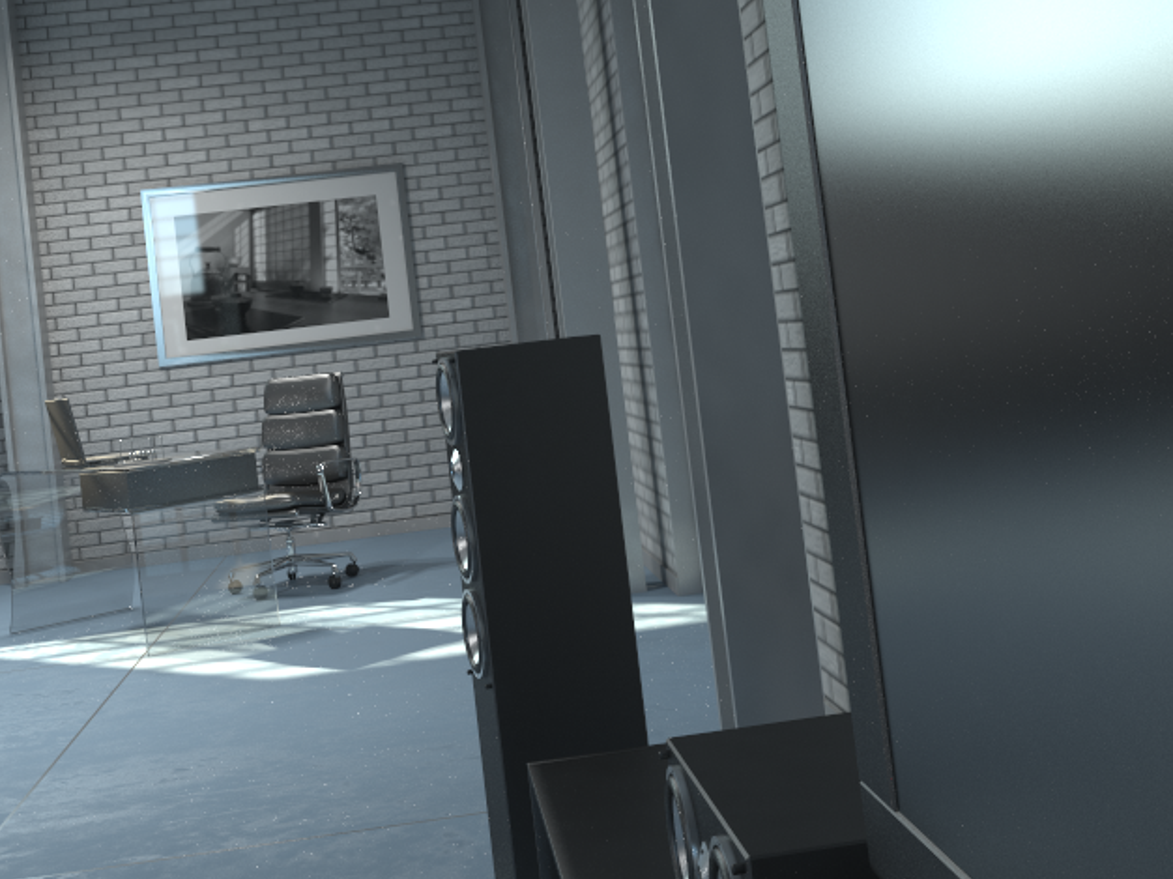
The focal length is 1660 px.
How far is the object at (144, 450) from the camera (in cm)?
656.4
